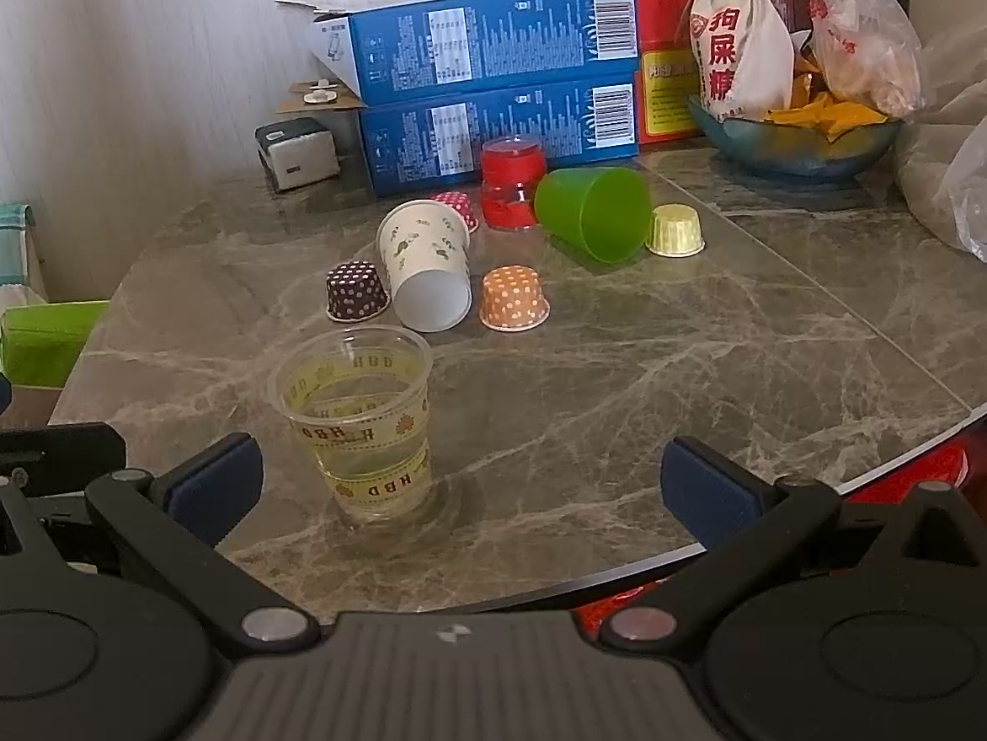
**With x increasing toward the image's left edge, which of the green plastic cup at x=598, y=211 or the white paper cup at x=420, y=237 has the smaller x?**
the green plastic cup

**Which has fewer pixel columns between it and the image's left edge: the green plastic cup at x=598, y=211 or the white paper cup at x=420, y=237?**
the white paper cup

